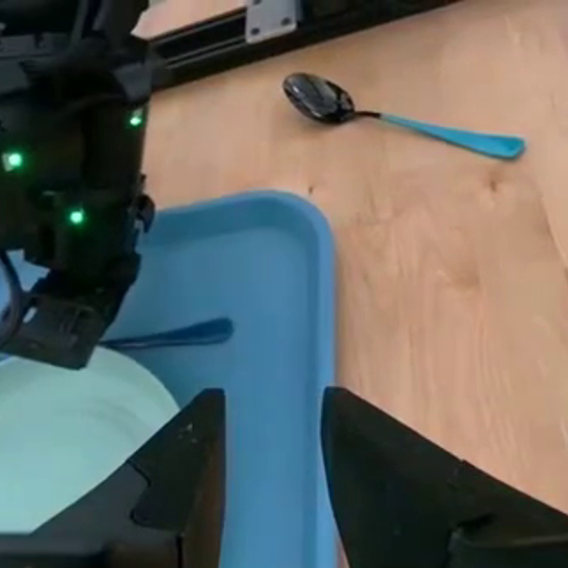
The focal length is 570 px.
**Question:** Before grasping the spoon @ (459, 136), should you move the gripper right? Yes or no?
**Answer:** yes

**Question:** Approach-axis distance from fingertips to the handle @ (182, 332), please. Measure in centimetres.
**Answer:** 30 cm

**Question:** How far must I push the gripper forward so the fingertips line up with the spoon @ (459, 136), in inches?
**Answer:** 13 in

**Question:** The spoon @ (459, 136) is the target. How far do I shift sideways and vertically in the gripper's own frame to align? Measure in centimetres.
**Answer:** 16 cm to the right; 4 cm up

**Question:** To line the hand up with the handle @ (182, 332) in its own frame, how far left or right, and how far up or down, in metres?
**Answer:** 0.04 m to the left; 0.09 m down

